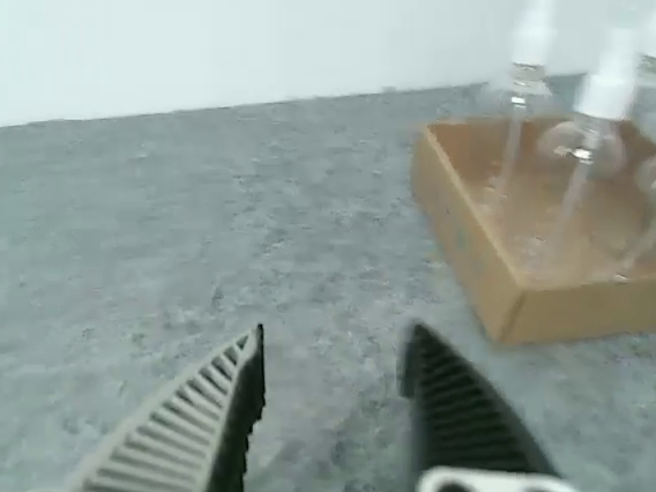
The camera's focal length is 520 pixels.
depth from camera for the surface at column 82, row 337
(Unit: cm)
roughly 25.6 cm
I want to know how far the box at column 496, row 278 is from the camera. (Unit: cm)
roughly 25.0 cm
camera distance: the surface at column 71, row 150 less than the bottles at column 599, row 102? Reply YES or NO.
NO
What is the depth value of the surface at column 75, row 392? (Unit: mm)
roughly 237 mm
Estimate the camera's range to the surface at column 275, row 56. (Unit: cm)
roughly 42.0 cm
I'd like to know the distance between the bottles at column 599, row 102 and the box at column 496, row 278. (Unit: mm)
roughly 89 mm
